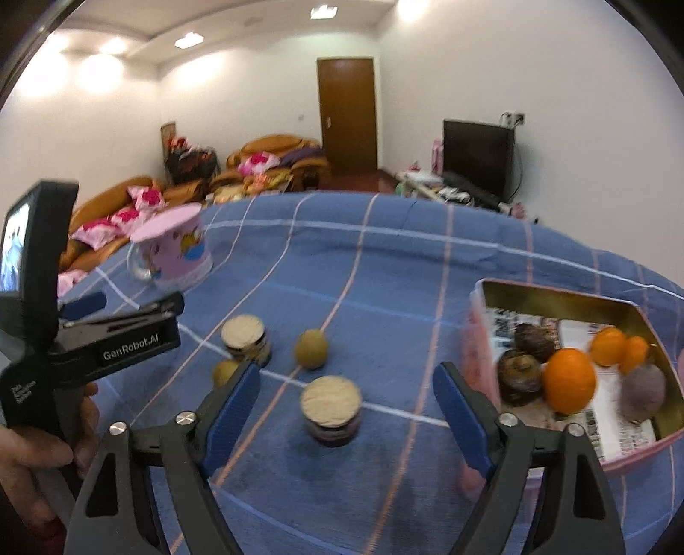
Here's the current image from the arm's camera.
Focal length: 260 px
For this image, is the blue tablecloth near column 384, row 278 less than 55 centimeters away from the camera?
yep

